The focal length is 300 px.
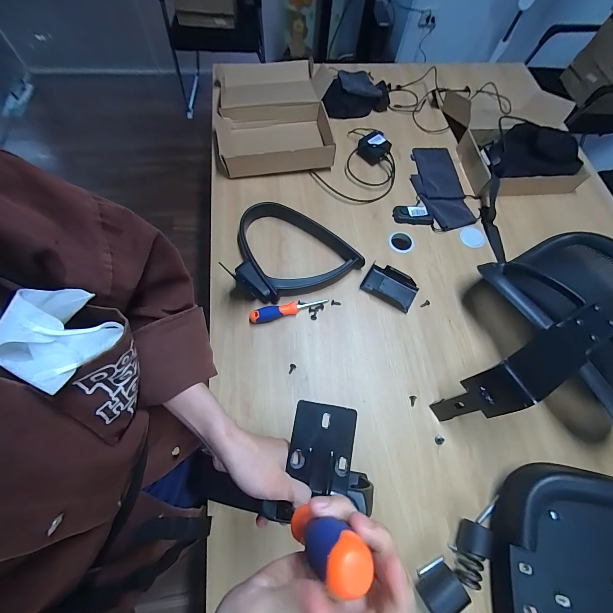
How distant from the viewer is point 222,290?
701mm

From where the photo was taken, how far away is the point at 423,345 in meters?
0.692

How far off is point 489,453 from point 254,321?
565 mm

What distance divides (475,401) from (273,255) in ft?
1.811

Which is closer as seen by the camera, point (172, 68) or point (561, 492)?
point (561, 492)

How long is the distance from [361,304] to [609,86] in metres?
1.903

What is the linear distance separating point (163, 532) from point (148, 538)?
19mm

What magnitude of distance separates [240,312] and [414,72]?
3.716 feet

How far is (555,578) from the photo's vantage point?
474mm

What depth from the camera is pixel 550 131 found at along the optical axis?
0.875 metres

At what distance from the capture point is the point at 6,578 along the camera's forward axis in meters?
0.193

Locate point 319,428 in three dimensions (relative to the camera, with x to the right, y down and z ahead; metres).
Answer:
(0.015, 0.140, 0.341)

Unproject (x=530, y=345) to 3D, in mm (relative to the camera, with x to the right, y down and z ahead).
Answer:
(390, 68, 516)

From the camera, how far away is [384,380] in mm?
646

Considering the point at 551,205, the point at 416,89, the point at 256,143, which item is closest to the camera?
the point at 551,205

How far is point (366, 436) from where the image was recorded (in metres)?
0.597

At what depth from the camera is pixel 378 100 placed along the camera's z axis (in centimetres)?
98.1

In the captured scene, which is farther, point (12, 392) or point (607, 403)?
point (607, 403)

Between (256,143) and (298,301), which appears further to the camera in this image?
(256,143)

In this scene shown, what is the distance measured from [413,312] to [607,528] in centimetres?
48.5

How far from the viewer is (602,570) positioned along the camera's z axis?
0.474 metres

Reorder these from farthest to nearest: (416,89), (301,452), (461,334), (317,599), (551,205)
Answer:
(416,89) → (551,205) → (461,334) → (301,452) → (317,599)

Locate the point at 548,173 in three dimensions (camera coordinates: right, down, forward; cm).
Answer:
(69.0, -37.7, 84.4)
